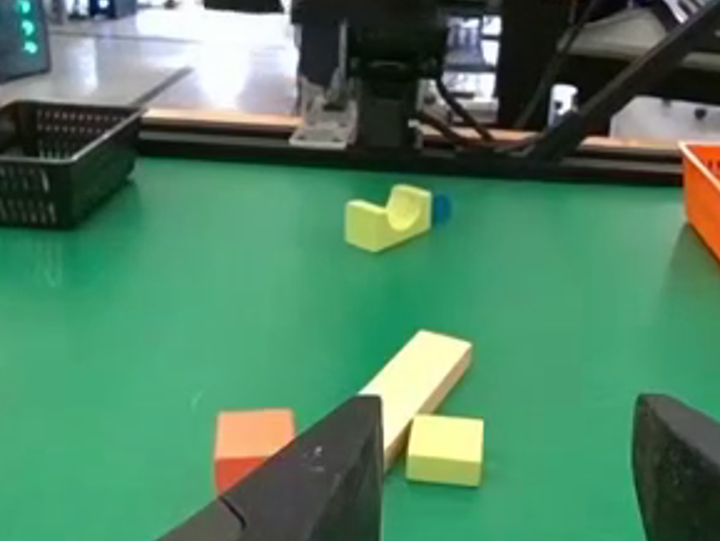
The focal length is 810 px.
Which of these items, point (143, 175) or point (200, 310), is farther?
point (143, 175)

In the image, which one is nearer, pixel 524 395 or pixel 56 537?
pixel 56 537

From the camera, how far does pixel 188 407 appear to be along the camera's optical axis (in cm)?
38.5

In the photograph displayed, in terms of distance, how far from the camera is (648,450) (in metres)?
0.094

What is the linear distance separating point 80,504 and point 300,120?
526 mm

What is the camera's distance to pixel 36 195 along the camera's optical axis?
1.818ft

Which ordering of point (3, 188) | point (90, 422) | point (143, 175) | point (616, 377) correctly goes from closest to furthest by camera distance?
point (90, 422) < point (616, 377) < point (3, 188) < point (143, 175)

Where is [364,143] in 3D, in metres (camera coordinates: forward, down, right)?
(0.727, -0.112, 0.006)

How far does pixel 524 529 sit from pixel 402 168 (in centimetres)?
44.9

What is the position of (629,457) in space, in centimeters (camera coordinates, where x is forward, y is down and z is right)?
(35.1, 8.4, 12.1)

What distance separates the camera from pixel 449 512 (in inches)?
12.57

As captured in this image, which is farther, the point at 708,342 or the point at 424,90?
the point at 424,90

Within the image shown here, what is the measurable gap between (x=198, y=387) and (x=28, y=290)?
0.152m

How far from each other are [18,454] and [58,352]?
8.6cm

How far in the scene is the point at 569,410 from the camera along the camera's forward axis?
1.262 feet

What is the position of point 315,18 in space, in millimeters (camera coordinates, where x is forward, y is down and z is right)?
(404, -123, -21)

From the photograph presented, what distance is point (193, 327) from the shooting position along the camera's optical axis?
0.453 m

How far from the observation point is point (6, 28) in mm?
4125

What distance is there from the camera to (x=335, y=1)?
40.9 centimetres

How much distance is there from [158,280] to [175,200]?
0.138 meters

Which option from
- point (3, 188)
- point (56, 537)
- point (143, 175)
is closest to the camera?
point (56, 537)

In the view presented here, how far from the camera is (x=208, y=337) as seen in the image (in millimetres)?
445

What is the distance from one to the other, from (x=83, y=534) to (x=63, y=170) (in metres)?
0.303
